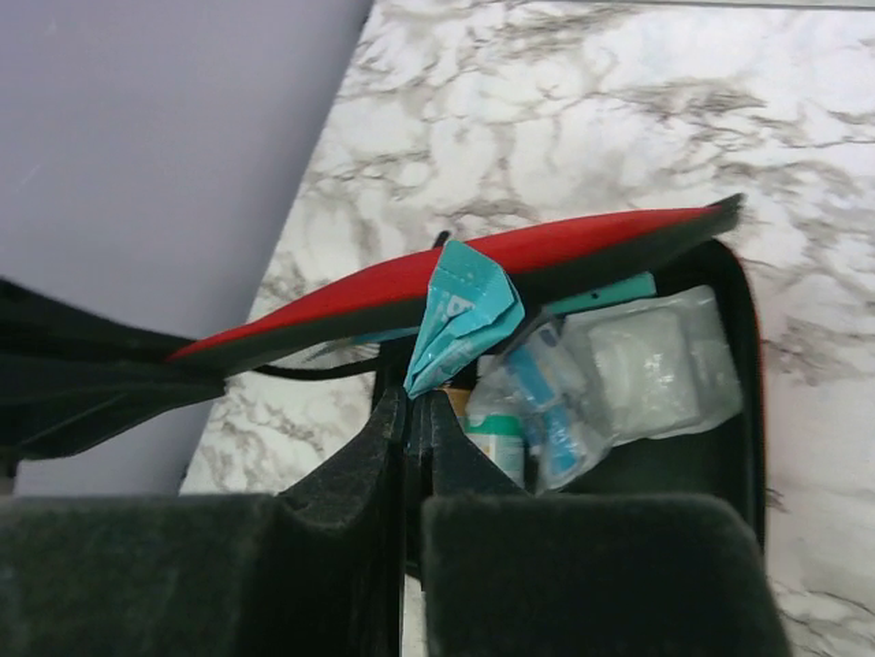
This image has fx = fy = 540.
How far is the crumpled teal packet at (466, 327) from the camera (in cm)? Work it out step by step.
Real span ≈ 1.9 cm
Edge pixels: (424, 317), (504, 337)
Apparent span = sqrt((504 - 424)^2 + (337 - 317)^2) = 82 px
Depth = focal length * real span / apparent span = 540 * 1.9 / 82 = 12.5 cm
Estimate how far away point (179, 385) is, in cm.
21.8
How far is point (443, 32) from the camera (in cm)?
55.0
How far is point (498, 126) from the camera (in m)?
0.496
